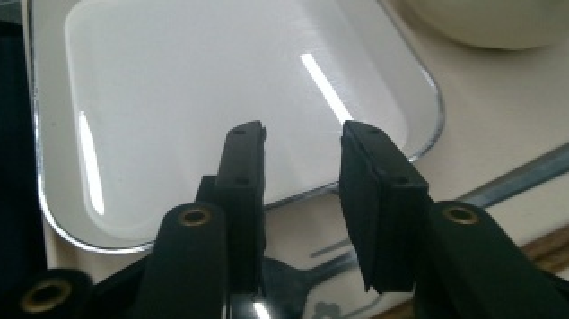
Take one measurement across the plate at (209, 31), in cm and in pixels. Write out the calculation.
Physical size ≈ 17.0 cm
Edge pixels: (36, 128), (383, 11)
Size in pixels = √((383 − 36)² + (128 − 11)²) = 366 px
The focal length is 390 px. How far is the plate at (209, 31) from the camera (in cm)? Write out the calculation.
Distance = focal length × physical size ÷ size in pixels = 390 × 17.0 ÷ 366 = 18.1 cm
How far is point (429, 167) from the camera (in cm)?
15.8
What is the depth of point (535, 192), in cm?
15.3
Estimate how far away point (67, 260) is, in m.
0.133
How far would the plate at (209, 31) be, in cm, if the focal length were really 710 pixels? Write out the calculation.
Distance = focal length × physical size ÷ size in pixels = 710 × 17.0 ÷ 366 = 33.0 cm
